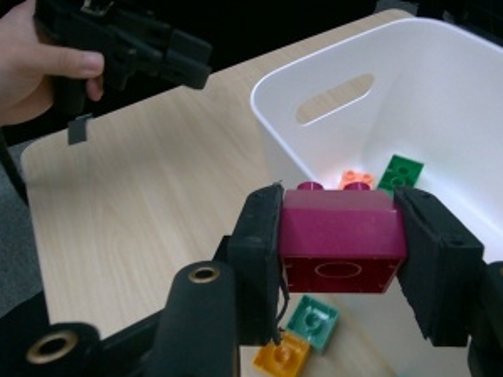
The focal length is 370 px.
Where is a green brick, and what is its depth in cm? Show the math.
Position in the image: (404, 172)
Edge pixels: (385, 168), (414, 183)
Span in pixels = √((414 − 385)² + (183 − 168)²) = 33 px
Actual span ≈ 3.0 cm
Distance from the camera = focal length × actual span ÷ span in pixels = 370 × 3.0 ÷ 33 = 33.6 cm
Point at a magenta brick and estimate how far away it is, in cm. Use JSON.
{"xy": [340, 241], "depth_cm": 8.9}
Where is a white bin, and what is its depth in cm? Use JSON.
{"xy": [490, 81], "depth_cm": 28.1}
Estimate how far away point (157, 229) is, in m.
0.36
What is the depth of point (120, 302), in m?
0.31
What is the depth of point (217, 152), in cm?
42.0
